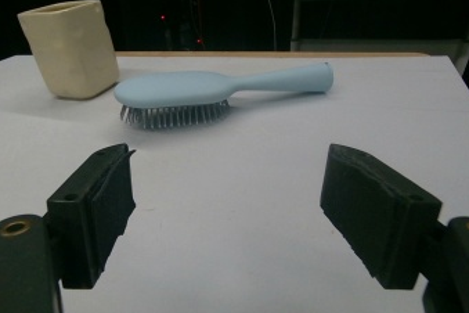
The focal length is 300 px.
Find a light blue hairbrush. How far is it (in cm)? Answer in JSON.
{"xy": [176, 99], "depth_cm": 27.0}
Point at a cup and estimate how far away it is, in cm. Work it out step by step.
Position in the image: (65, 31)
Edges: (37, 60), (110, 39)
Size in pixels = √((110 − 37)² + (60 − 39)²) = 76 px
Actual size ≈ 9.3 cm
Depth = focal length × actual size ÷ size in pixels = 300 × 9.3 ÷ 76 = 36.7 cm
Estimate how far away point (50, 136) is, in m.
0.316
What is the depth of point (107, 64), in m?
0.398
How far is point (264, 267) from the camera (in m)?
0.163
